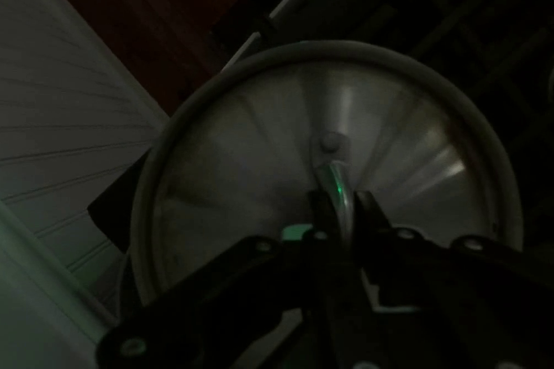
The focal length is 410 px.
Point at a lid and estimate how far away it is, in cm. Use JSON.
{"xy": [242, 143], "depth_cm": 19.6}
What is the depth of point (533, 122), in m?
0.299
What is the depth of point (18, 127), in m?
0.497
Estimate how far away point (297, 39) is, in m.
0.292
